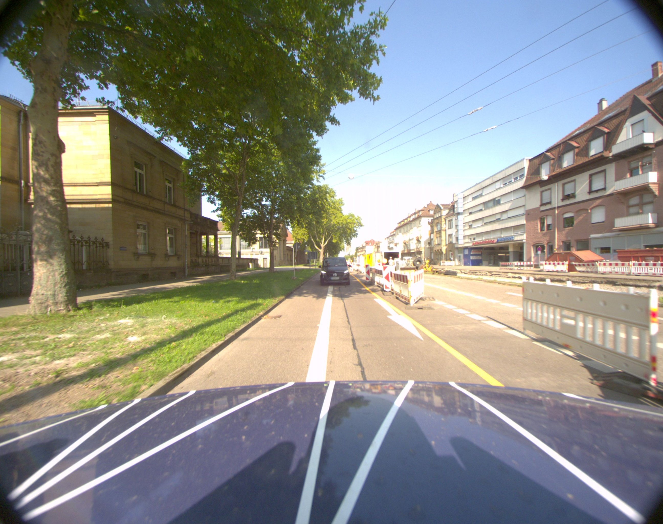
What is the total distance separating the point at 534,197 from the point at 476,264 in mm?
18234

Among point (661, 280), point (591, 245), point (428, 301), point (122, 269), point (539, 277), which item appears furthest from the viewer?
point (591, 245)

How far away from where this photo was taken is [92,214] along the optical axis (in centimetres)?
1261

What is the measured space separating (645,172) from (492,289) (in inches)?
987

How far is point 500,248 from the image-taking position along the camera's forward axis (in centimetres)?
5309

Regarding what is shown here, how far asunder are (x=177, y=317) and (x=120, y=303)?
11.1ft

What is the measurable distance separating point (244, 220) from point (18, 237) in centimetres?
1761

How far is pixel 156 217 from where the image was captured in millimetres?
15895

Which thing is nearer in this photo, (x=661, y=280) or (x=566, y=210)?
(x=661, y=280)

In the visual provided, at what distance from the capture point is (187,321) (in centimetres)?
603

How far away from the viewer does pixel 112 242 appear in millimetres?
12740

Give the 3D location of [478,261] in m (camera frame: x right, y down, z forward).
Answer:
(30.15, -0.73, 48.21)

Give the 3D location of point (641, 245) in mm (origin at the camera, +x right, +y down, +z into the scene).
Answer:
(28397, -1729, 21392)

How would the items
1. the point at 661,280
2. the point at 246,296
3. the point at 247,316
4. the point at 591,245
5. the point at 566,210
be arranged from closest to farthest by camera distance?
the point at 247,316 < the point at 246,296 < the point at 661,280 < the point at 591,245 < the point at 566,210

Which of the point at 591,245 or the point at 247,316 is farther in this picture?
the point at 591,245

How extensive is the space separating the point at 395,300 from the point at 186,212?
60.1 feet

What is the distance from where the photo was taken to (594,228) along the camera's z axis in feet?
82.5

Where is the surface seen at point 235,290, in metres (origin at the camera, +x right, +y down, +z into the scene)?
(-4.86, 1.29, 11.59)

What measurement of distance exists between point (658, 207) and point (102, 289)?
136 feet

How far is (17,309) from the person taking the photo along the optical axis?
730 cm

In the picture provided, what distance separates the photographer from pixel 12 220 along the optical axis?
39.3 feet

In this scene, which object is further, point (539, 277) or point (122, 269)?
point (539, 277)

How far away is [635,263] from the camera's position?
17654 mm
